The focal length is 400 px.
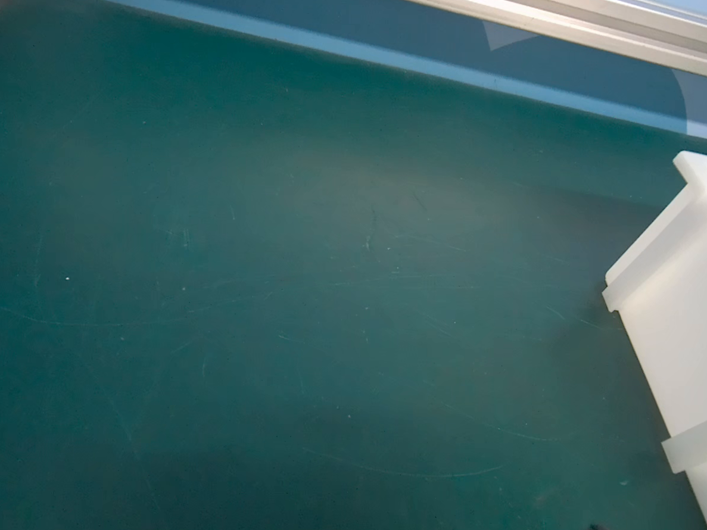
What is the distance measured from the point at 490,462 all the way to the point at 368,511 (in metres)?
0.06

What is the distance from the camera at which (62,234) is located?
205mm

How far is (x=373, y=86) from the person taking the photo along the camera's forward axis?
0.35 metres

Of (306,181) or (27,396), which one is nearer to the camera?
(27,396)

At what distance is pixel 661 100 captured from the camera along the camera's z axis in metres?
0.40

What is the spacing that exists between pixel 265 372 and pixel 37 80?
24.4 cm

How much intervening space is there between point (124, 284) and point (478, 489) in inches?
7.12

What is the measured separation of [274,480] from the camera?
146 mm

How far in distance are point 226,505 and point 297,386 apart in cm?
5.1

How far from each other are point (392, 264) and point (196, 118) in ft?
0.54

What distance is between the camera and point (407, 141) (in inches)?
12.28

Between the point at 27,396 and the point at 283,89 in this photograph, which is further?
the point at 283,89

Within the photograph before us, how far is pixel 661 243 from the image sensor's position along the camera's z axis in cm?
20.6

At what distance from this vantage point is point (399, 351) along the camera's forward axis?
193 mm

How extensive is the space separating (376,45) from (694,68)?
0.26 meters

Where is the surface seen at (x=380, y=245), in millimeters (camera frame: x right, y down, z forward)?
(16, -9, 237)

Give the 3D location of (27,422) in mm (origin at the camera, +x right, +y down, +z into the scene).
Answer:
(-120, 55, 147)

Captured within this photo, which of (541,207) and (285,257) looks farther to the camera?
(541,207)

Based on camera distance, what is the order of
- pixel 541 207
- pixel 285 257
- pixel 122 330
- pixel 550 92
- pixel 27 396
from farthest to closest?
pixel 550 92
pixel 541 207
pixel 285 257
pixel 122 330
pixel 27 396

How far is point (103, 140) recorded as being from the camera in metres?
0.25

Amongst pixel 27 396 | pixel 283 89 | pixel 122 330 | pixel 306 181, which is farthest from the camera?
pixel 283 89

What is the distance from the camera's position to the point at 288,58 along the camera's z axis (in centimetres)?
35.6

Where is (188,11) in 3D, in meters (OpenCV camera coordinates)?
(-0.133, -0.189, 0.360)
